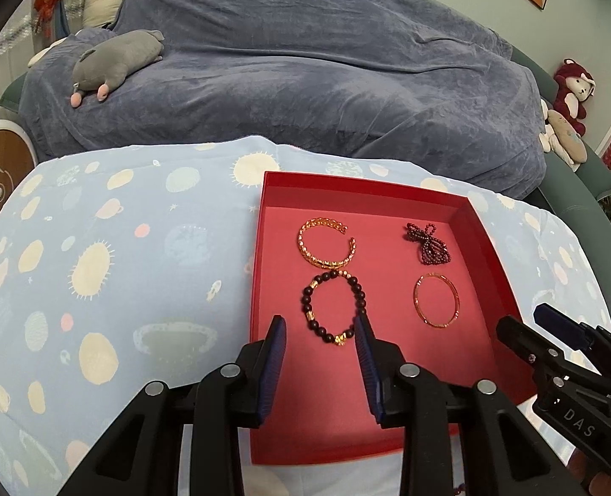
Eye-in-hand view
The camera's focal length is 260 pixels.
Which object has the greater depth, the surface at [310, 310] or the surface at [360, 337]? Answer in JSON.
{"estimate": "surface at [310, 310]"}

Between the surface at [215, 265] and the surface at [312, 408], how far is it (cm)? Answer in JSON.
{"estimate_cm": 14.8}

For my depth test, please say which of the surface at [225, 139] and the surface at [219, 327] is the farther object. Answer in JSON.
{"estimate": "surface at [225, 139]"}

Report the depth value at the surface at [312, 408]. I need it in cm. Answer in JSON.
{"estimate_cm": 16.7}

